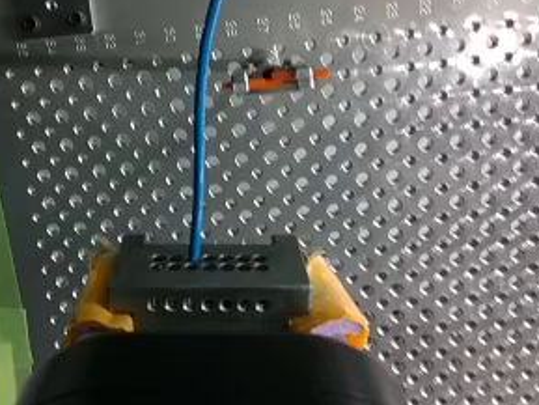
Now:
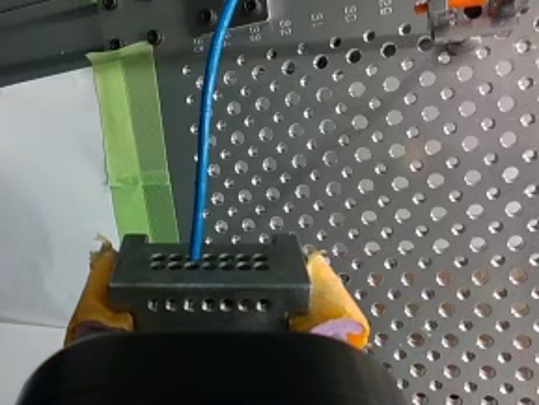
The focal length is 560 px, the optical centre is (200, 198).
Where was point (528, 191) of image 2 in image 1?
[315, 196]
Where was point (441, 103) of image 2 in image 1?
[247, 122]
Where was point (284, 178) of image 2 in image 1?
[113, 184]
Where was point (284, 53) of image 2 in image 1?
[110, 66]
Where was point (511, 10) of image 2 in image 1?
[296, 89]
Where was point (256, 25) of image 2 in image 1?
[81, 36]
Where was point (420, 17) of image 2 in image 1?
[231, 45]
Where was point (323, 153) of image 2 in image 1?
[149, 162]
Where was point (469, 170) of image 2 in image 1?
[269, 179]
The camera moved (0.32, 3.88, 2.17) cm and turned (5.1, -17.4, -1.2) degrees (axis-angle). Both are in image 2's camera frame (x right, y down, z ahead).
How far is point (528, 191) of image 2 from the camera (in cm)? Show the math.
In image 1: (315, 196)
Lens distortion: small
Corrected for the turn = (315, 196) rotated by (-5.1, 17.4, 1.2) degrees = (511, 254)
Disparity in y = 254 - 191 = 63 px
Pixels from centre = 254 - 198 = 56 px
Depth = (focal length × move down - pixels from centre × move ahead) / disparity = (560 × 3.88 - 56 × 2.17) / 63 = (2172.8 - 121.52) / 63 = 2051.28 / 63 = 32.6 cm
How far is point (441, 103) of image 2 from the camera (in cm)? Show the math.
In image 1: (247, 122)
Lens distortion: small
Corrected for the turn = (247, 122) rotated by (-5.1, 17.4, 1.2) degrees = (429, 172)
Disparity in y = 172 - 103 = 69 px
Pixels from centre = 172 - 198 = -26 px
Depth = (focal length × move down - pixels from centre × move ahead) / disparity = (560 × 3.88 - (-26) × 2.17) / 69 = (2172.8 - (-56.42)) / 69 = 2229.22 / 69 = 32.3 cm
